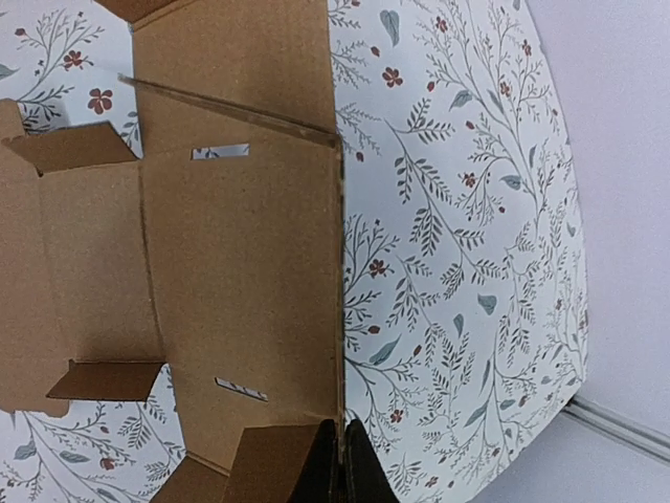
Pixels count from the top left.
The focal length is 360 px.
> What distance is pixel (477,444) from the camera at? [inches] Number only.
13.8
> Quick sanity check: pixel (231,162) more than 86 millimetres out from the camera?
Yep
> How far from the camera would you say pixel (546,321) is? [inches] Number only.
14.6
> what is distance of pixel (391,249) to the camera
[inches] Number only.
10.3
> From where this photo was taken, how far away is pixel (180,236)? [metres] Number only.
0.147
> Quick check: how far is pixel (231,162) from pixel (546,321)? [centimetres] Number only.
39.6
